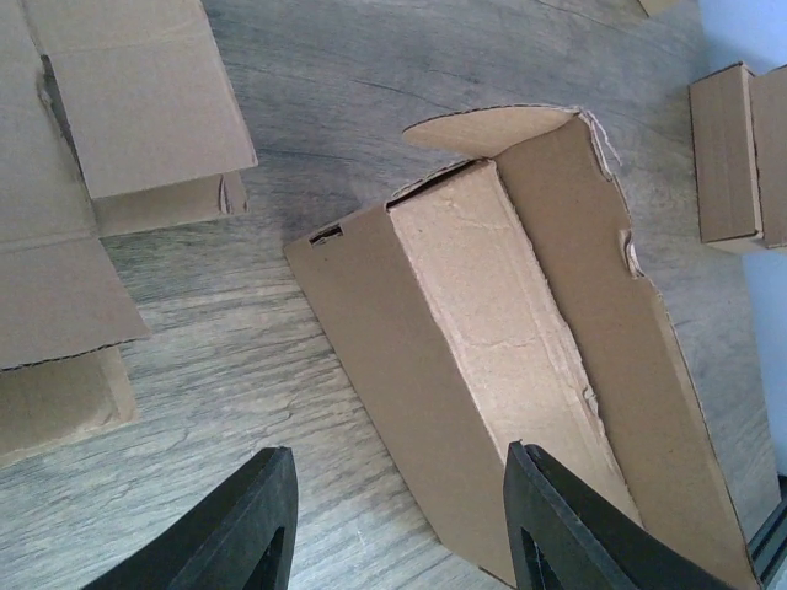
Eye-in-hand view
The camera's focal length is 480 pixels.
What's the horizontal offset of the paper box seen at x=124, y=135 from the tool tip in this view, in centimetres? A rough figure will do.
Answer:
To line the gripper up with the paper box seen at x=124, y=135, it needs to move 10 cm left.
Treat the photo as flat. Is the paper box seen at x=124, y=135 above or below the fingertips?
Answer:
The paper box seen at x=124, y=135 appears above the fingertips in the photo.
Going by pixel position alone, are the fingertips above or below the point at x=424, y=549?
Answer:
In the image, the fingertips are above the point at x=424, y=549.
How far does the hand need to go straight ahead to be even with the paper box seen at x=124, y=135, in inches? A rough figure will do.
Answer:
To be level with the paper box seen at x=124, y=135, the gripper must still advance 4 in.
